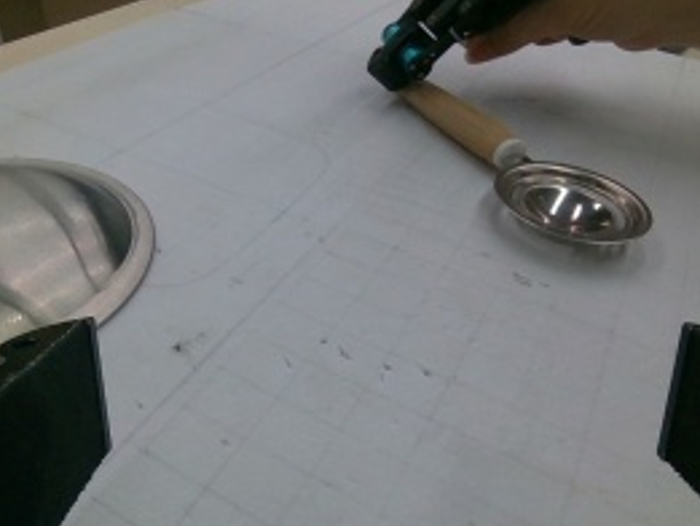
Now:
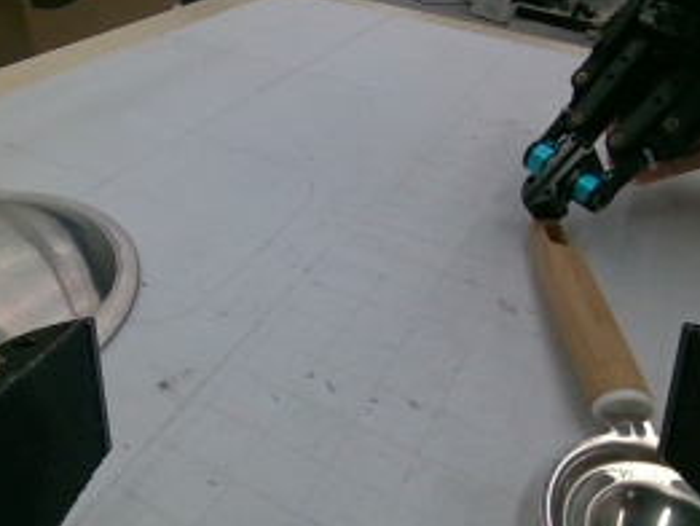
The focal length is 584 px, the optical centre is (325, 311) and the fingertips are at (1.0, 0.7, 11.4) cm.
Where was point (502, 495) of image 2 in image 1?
[513, 461]
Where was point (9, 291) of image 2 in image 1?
[25, 253]
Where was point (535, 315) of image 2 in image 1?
[549, 288]
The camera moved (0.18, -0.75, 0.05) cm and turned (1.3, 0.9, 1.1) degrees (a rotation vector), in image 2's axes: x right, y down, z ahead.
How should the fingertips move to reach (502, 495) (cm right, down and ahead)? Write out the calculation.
Match in image 1: (513, 461)
Lens distortion: small
Without the rotation = (513, 461) rotated by (-1.3, -0.9, -1.1) degrees = (507, 471)
Disparity in y = 471 - 495 = -24 px
Pixels from centre = 471 - 311 = 160 px
Depth = (focal length * move down - pixels from centre * move ahead) / disparity = (584 * (-0.75) - 160 * 0.05) / (-24) = (-438 - 8) / (-24) = -446 / (-24) = 18.6 cm
Right of the camera = (x - centre x) * depth / focal length = (502 - 325) * 18.6 / 584 = 5.6 cm
Down from the camera = (y - centre y) * depth / focal length = (495 - 311) * 18.6 / 584 = 5.9 cm
Offset = (right, down, depth) - fingertips = (5.6, 5.9, 18.6) - (1.0, 0.7, 11.4) = (4.6, 5.2, 7.2) cm
Between the fingers? no
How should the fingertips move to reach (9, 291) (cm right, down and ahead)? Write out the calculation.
Match in image 1: (25, 253)
Lens distortion: small
Without the rotation = (25, 253) rotated by (-1.3, -0.9, -1.1) degrees = (13, 272)
Disparity in y = 272 - 291 = -19 px
Pixels from centre = 272 - 311 = -39 px
Depth = (focal length * move down - pixels from centre * move ahead) / disparity = (584 * (-0.75) - (-39) * 0.05) / (-19) = (-438 - (-1.95)) / (-19) = -436.05 / (-19) = 22.9 cm
Right of the camera = (x - centre x) * depth / focal length = (9 - 325) * 22.9 / 584 = -12.4 cm
Down from the camera = (y - centre y) * depth / focal length = (291 - 311) * 22.9 / 584 = -0.8 cm
Offset = (right, down, depth) - fingertips = (-12.4, -0.8, 22.9) - (1.0, 0.7, 11.4) = (-13.4, -1.5, 11.5) cm
Between the fingers? no
